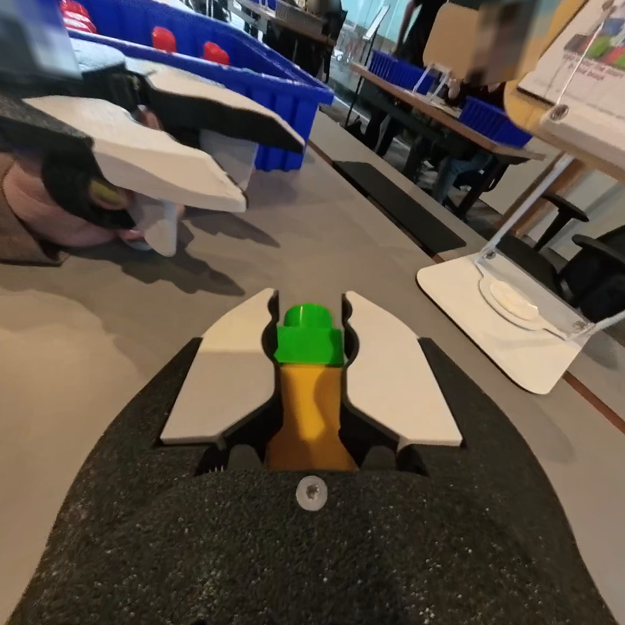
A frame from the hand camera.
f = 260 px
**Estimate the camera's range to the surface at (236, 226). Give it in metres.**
0.266

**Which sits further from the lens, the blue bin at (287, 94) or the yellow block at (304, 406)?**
blue bin

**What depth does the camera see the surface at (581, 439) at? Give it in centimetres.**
22.2

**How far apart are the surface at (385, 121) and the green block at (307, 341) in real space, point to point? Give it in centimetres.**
283.5

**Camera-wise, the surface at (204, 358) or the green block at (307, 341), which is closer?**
surface at (204, 358)

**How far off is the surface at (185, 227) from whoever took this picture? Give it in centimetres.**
24.3

